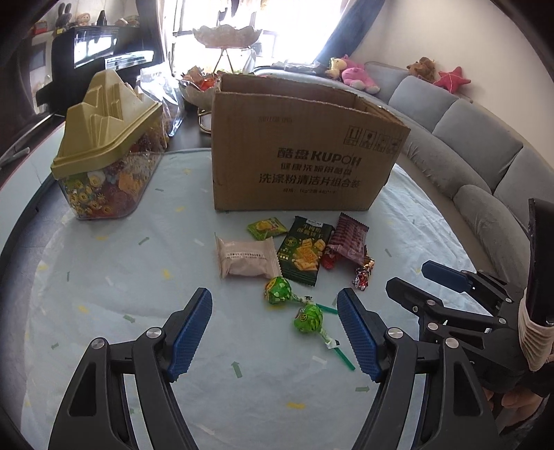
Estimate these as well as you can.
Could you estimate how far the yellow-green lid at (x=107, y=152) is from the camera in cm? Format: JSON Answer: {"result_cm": 16.5}
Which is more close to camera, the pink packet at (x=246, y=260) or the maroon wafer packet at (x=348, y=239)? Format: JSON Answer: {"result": "pink packet"}
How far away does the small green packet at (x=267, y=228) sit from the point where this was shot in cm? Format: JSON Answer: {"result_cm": 24.0}
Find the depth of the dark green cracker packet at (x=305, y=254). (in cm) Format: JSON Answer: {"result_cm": 22.4}
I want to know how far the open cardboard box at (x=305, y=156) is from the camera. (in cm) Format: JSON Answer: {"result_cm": 22.0}
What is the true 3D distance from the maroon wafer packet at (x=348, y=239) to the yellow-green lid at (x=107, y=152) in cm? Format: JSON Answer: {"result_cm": 29.3}
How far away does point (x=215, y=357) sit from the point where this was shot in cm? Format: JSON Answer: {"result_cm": 15.4}
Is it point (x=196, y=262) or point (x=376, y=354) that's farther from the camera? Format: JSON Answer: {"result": "point (x=196, y=262)"}
